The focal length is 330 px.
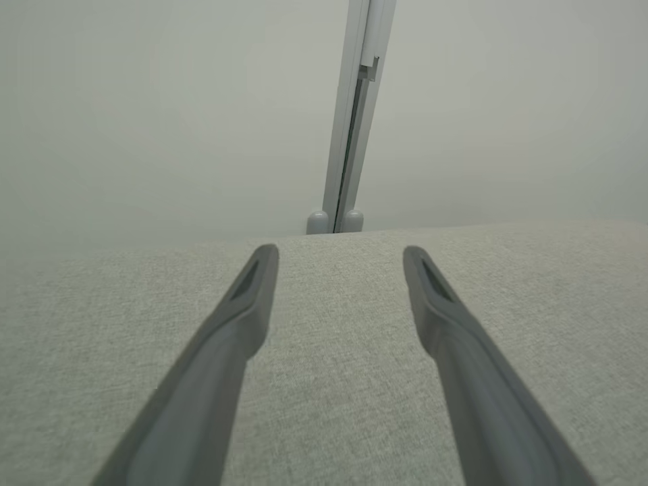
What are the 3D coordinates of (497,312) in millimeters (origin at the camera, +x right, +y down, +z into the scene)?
(120, 48, 221)

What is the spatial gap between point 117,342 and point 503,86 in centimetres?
65.7

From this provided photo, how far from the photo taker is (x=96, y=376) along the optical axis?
0.165 metres

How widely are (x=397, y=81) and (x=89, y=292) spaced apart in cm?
48.5

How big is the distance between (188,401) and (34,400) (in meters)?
0.147

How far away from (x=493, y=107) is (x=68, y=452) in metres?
0.687

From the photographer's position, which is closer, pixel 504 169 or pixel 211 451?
pixel 211 451

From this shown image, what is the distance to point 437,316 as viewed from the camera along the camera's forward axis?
7.6 cm

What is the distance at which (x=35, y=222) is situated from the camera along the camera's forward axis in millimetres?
479

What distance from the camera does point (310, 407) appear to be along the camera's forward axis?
0.512ft

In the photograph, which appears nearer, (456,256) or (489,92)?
(456,256)

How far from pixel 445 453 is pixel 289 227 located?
48.5 cm

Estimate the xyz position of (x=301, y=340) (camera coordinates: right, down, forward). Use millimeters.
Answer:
(-12, 55, 191)

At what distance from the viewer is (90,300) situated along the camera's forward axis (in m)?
0.214

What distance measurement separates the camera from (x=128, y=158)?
1.526 ft

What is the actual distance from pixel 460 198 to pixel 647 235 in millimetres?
329

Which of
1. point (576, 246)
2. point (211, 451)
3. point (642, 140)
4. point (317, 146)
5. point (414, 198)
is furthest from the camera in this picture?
point (642, 140)

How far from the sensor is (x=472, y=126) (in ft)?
1.915

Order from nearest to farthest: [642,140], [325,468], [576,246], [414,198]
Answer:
[325,468], [576,246], [414,198], [642,140]

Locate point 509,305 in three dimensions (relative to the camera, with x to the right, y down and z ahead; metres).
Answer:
(0.135, 0.046, 0.229)

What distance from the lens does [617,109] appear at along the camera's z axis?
64.5 centimetres

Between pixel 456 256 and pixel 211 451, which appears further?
pixel 456 256

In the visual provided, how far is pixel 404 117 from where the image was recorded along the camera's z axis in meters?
0.542
